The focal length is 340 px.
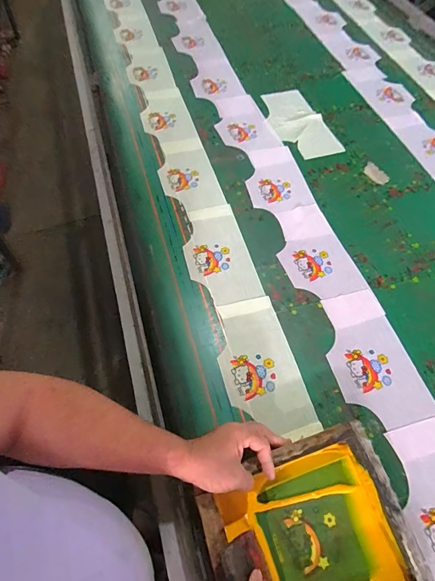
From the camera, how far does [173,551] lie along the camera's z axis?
19.55 inches

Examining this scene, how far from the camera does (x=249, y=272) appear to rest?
728mm

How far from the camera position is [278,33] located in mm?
1210

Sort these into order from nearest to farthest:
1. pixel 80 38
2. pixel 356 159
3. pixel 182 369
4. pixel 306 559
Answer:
pixel 306 559 → pixel 182 369 → pixel 356 159 → pixel 80 38

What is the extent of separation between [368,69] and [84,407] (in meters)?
1.288

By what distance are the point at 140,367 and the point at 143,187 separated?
0.452 meters

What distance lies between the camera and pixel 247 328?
663mm

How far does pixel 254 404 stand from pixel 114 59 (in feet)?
3.665

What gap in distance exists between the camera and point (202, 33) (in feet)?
3.771

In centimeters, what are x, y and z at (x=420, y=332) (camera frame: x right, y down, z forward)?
(39.6, 8.3, 68.0)

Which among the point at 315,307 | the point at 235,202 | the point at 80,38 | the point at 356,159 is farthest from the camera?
the point at 80,38

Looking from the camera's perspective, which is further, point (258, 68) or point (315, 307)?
point (258, 68)

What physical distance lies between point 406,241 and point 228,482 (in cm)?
64.3

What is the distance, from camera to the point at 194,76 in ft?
3.511

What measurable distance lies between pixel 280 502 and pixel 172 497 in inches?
6.49

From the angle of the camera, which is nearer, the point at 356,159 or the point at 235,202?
the point at 235,202

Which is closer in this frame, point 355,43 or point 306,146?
point 306,146

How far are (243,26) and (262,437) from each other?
135.9 cm

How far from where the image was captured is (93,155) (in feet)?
2.957

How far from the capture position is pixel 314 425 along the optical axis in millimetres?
581

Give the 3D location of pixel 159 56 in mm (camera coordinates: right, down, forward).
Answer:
(-185, -744, 1106)

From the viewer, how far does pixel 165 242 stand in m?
0.747

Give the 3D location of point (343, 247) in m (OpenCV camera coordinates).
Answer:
(0.281, -0.094, 0.778)
